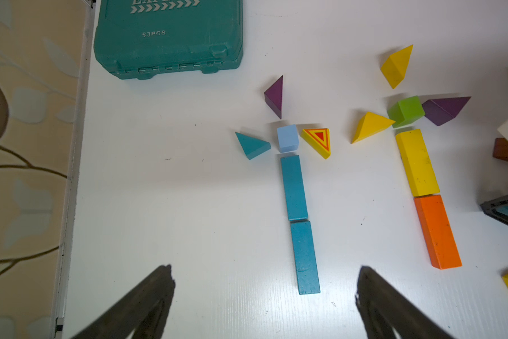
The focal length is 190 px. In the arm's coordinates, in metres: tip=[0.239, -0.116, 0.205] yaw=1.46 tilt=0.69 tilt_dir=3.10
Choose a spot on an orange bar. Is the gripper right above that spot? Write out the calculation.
Orange bar: at (441, 245)
Where the gripper would land: (272, 234)
Offset right in the image: about 0.226 m
Offset up in the image: about -0.010 m
Image right, in the arm's axes = (cos(yaw), sin(yaw)) = (cos(1.46), sin(1.46)) = (0.111, 0.994)
Image up, in the arm's axes = (-sin(yaw), cos(yaw)) = (-0.994, 0.111)
Move = offset right * image right + offset up * image up = 0.226 * (0.111, 0.994) + (-0.010) * (-0.994, 0.111) = (0.035, 0.224) m
Goal = tip + move = (0.239, -0.116) + (0.035, 0.224) = (0.274, 0.108) m
Distance to move = sqrt(0.035^2 + 0.224^2) = 0.227 m
Lined up (within 0.02 m)? 0.227 >= 0.02, so no
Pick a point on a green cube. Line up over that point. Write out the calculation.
Green cube: at (405, 112)
Where the gripper would land: (272, 234)
Offset right in the image: about 0.194 m
Offset up in the image: about 0.161 m
Image right, in the arm's axes = (cos(yaw), sin(yaw)) = (cos(1.46), sin(1.46)) = (0.111, 0.994)
Image up, in the arm's axes = (-sin(yaw), cos(yaw)) = (-0.994, 0.111)
Move = offset right * image right + offset up * image up = 0.194 * (0.111, 0.994) + 0.161 * (-0.994, 0.111) = (-0.139, 0.211) m
Goal = tip + move = (0.239, -0.116) + (-0.139, 0.211) = (0.100, 0.095) m
Distance to move = sqrt((-0.139)^2 + 0.211^2) = 0.253 m
Lined up to begin with (within 0.02 m)? 0.253 >= 0.02, so no
